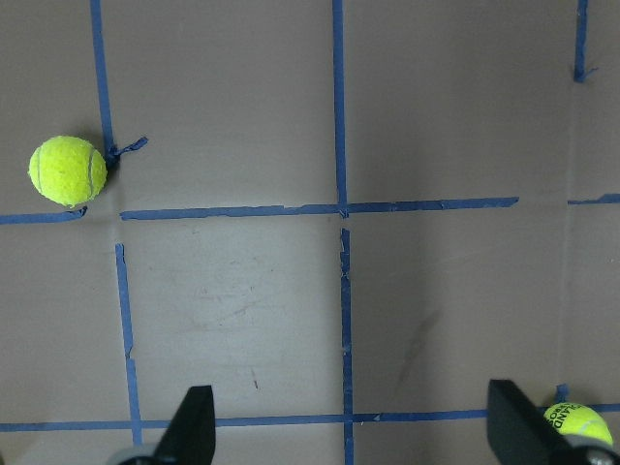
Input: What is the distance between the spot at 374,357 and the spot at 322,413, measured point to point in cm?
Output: 9
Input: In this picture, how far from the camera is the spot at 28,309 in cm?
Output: 49
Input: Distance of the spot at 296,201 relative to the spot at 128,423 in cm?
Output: 32
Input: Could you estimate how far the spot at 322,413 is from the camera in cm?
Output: 51
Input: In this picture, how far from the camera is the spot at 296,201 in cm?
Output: 47
